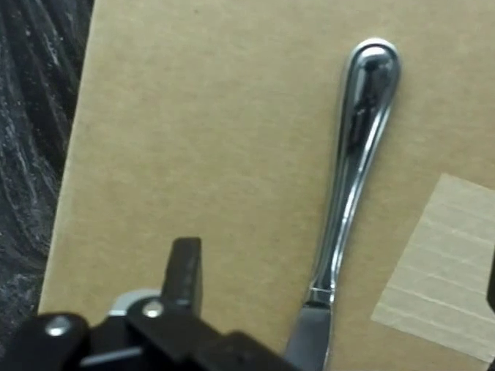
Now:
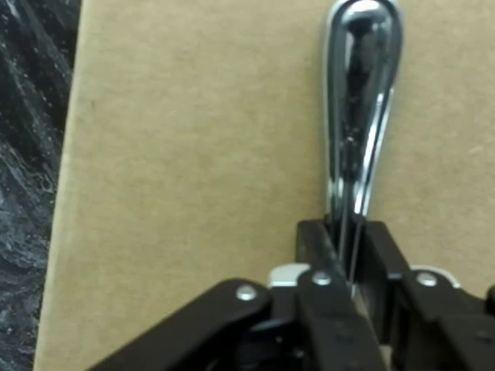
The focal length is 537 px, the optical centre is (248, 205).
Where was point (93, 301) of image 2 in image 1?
[80, 270]
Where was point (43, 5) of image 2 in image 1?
[76, 57]
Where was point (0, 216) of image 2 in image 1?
[33, 213]
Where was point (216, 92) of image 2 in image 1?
[169, 125]
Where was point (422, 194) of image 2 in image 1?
[317, 209]
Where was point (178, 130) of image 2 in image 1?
[143, 149]
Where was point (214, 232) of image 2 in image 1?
[167, 225]
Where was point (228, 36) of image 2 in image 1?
[177, 87]
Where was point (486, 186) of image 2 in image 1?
[365, 207]
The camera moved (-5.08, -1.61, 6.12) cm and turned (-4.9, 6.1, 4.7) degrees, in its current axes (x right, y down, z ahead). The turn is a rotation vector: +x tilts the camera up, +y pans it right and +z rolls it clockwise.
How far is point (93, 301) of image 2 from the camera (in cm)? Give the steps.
In image 1: (80, 270)
Lens distortion: small
Corrected for the turn = (80, 270) rotated by (4.9, -6.1, -4.7) degrees = (21, 242)
Disparity in x = 21 − 93 = -72 px
Pixels from centre = 21 − 248 = -227 px
Depth = (focal length × move right − pixels from centre × move ahead) ÷ disparity = (537 × (-5.08) − (-227) × 6.12) ÷ (-72) = (-2727.96 − (-1389.24)) ÷ (-72) = -1338.72 ÷ (-72) = 18.6 cm
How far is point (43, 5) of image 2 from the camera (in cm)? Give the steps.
In image 1: (76, 57)
Lens distortion: small
Corrected for the turn = (76, 57) rotated by (4.9, -6.1, -4.7) degrees = (-10, 17)
Disparity in x = -10 − 43 = -53 px
Pixels from centre = -10 − 248 = -258 px
Depth = (focal length × move right − pixels from centre × move ahead) ÷ disparity = (537 × (-5.08) − (-258) × 6.12) ÷ (-53) = (-2727.96 − (-1578.96)) ÷ (-53) = -1149 ÷ (-53) = 21.7 cm
